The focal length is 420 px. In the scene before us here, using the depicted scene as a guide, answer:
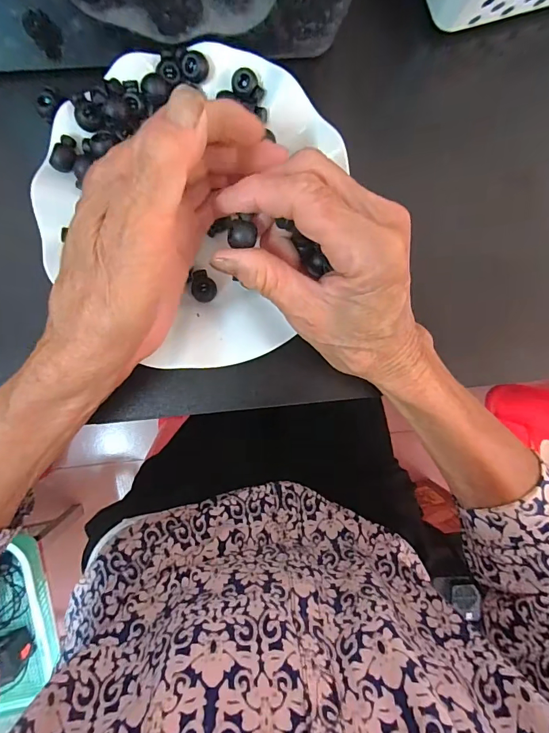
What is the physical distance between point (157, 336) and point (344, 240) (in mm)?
99

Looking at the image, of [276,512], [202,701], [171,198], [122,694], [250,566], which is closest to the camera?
[171,198]

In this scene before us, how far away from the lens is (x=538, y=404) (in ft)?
3.145

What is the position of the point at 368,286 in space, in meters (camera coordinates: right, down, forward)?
(0.042, -0.035, 0.185)

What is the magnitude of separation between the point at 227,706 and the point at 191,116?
0.256 metres

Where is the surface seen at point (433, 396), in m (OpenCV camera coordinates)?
(0.088, 0.017, 0.230)

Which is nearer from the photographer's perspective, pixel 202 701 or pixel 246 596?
pixel 202 701

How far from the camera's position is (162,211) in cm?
15.6

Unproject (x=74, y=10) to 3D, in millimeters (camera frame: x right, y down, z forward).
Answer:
(-104, -186, 217)

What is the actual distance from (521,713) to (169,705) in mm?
187

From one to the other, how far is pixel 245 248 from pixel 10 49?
200mm

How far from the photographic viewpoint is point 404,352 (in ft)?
0.719

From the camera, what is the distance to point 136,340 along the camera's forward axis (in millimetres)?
181

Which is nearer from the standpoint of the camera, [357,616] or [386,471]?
[357,616]

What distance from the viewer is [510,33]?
0.958ft

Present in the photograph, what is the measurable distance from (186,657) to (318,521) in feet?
0.584

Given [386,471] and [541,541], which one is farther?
[386,471]

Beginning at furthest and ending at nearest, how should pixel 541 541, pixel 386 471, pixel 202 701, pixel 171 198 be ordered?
pixel 386 471 > pixel 541 541 > pixel 202 701 > pixel 171 198

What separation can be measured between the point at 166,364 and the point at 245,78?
0.568ft

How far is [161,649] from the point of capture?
23.9 centimetres

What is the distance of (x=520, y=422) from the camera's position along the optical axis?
0.984m

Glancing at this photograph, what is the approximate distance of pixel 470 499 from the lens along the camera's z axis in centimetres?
27.7

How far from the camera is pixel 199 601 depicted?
0.273 meters
